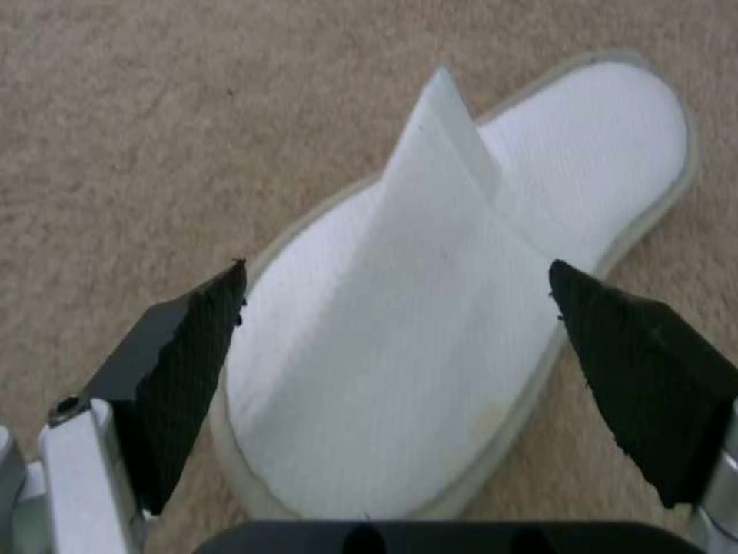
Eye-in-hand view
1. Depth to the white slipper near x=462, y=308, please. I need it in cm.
Roughly 15.3 centimetres
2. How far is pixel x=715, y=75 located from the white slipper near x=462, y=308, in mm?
Roughly 259 millimetres
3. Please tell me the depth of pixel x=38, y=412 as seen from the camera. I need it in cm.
Roughly 13.9 centimetres
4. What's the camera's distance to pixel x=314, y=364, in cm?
Roughly 13.9 centimetres
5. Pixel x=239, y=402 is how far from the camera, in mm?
Roughly 136 millimetres
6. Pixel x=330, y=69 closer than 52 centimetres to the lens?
Yes
